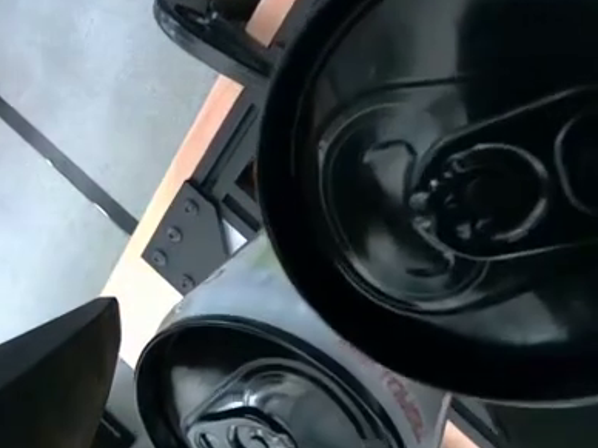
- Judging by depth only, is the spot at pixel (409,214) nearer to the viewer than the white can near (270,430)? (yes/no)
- Yes.
